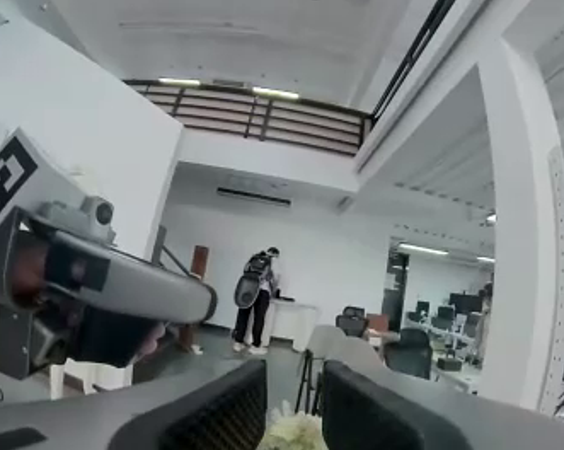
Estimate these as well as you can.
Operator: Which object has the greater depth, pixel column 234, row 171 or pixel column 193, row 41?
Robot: pixel column 193, row 41
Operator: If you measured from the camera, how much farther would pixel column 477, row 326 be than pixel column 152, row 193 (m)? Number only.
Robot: 0.59
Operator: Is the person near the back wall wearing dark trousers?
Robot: Yes, the trousers are dark.
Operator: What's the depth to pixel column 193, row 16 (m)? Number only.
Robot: 4.78
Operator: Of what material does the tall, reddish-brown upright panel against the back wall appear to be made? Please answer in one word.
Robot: Wood
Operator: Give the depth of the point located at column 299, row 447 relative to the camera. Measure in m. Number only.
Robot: 0.38
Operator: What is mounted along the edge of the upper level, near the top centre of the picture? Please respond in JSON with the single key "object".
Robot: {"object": "railing"}
